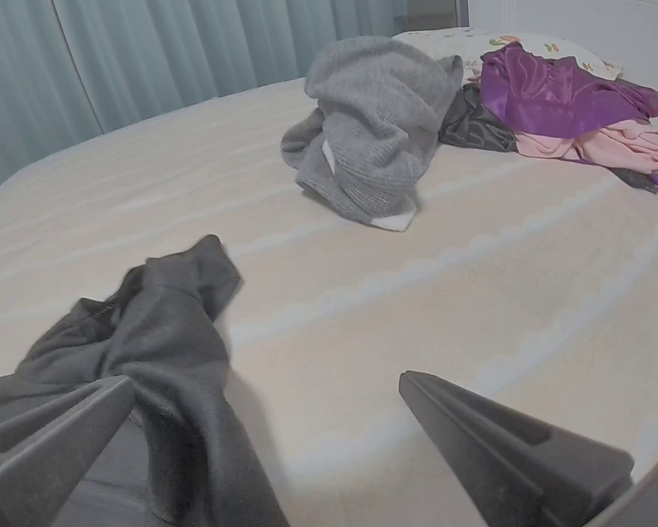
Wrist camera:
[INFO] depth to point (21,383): 113 mm
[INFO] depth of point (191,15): 875 mm
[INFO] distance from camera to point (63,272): 210 mm
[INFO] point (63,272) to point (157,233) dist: 107 mm
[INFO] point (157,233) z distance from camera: 245 mm
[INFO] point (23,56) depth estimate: 652 mm
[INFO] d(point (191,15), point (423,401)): 1444 mm
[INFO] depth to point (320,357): 149 mm
